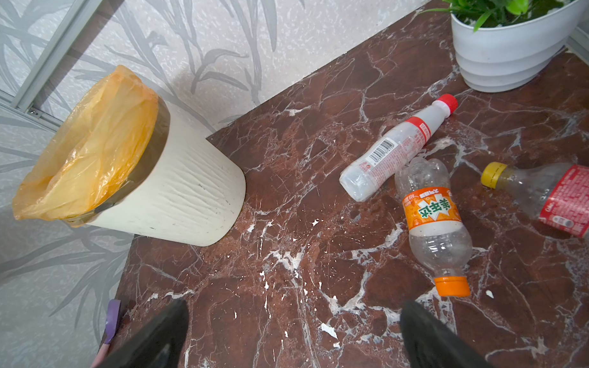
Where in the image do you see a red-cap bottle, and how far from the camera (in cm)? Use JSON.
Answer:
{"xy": [390, 152], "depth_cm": 31.8}

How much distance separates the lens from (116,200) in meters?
0.32

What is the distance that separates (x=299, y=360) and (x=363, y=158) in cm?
29.9

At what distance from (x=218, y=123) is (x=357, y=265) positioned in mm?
634

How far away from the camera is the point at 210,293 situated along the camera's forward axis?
1.515 feet

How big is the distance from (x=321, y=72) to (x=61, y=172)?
0.54 meters

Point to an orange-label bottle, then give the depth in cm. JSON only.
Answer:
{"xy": [433, 216], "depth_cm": 25.4}

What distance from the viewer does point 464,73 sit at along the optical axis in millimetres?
332

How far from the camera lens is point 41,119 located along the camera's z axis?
66.8 cm

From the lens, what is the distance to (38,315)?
0.58 meters

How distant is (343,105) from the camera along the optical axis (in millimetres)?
479

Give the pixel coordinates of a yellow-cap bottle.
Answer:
(556, 195)

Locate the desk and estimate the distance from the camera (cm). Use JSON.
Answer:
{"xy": [291, 258], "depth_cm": 39.5}

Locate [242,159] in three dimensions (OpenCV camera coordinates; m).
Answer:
(-0.147, -0.064, 0.599)

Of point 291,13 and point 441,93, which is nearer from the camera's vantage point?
point 441,93

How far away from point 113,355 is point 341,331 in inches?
12.26

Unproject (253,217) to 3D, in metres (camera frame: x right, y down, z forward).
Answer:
(-0.094, 0.070, 0.486)

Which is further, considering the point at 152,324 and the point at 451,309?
the point at 451,309

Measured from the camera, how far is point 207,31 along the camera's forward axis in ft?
1.72

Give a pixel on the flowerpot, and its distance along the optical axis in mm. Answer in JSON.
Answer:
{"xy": [507, 52], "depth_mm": 262}

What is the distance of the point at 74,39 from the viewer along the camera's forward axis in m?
0.48

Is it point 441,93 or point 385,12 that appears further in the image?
point 385,12
